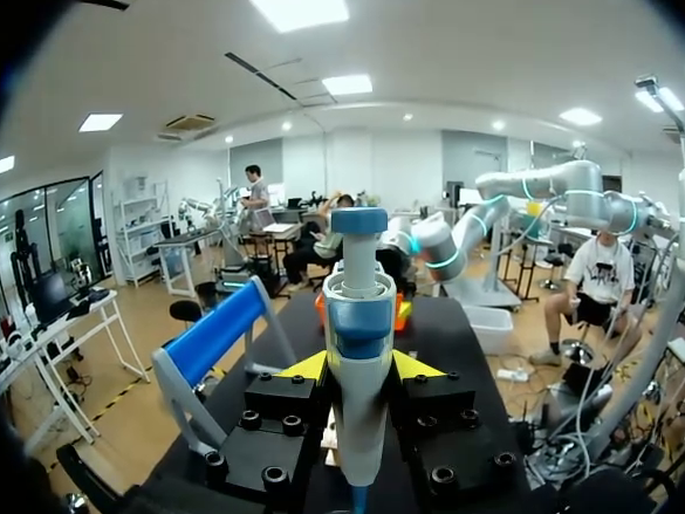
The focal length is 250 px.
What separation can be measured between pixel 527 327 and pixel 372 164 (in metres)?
4.515

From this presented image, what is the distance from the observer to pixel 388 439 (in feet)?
1.247

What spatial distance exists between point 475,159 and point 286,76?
4.463 meters

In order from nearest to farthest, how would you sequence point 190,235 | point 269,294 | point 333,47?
point 333,47 < point 269,294 < point 190,235

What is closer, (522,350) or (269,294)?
(522,350)

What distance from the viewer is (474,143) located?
15.419 feet

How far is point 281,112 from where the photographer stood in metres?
3.630

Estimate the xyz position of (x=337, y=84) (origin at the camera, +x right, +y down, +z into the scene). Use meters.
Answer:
(-0.094, -2.218, 2.650)

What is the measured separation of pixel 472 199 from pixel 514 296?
327.8 centimetres

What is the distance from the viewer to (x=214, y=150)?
545.6 cm

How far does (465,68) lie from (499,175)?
94.11 inches

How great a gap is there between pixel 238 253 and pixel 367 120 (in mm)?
3493

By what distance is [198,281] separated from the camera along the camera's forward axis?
3409 millimetres

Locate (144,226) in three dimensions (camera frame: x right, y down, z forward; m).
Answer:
(-3.597, -0.557, 3.427)

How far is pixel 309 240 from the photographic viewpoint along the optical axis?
310.5 centimetres

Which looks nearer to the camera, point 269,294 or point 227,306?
point 227,306

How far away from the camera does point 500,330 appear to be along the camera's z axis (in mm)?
1439

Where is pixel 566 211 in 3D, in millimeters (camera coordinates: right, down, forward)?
(4636, -985, 3555)

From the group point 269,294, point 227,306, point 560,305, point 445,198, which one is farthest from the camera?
point 445,198

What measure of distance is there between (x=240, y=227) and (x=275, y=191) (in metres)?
2.747

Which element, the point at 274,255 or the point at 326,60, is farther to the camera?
the point at 274,255

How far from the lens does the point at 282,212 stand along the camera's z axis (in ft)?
17.541

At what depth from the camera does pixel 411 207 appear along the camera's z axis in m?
5.296
